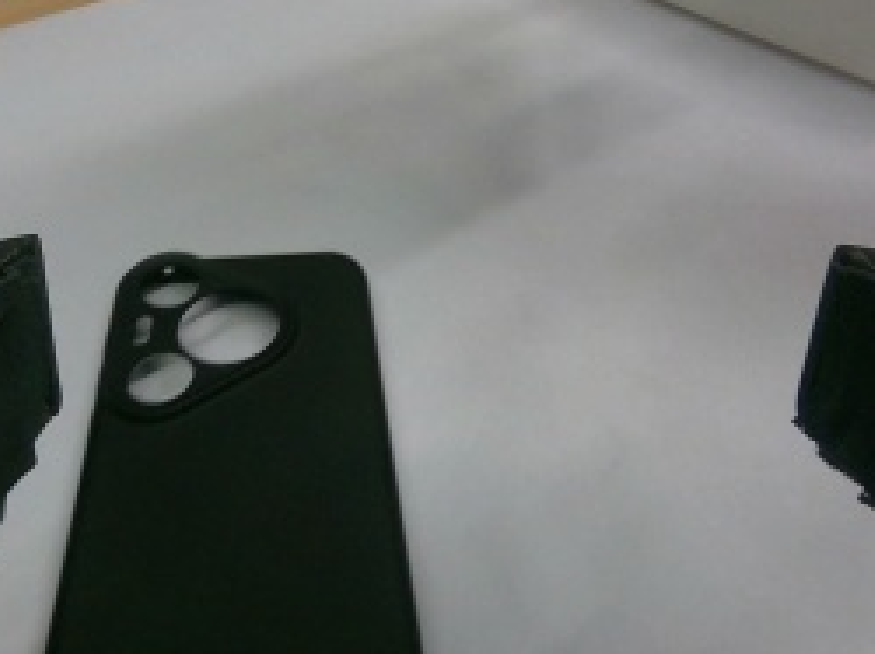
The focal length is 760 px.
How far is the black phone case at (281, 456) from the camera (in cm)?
18.9
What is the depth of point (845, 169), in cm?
30.1
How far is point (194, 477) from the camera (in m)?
0.18
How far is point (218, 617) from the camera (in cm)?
15.9
